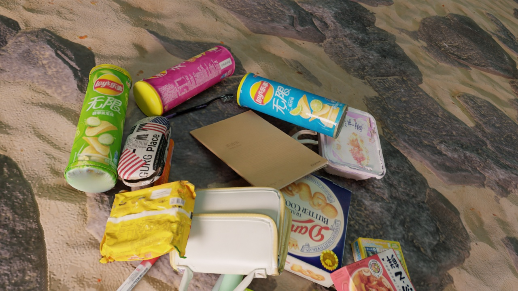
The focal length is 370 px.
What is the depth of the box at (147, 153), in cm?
59.3
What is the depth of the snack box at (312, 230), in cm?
63.5
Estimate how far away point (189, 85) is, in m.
0.68
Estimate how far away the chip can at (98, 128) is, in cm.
59.1
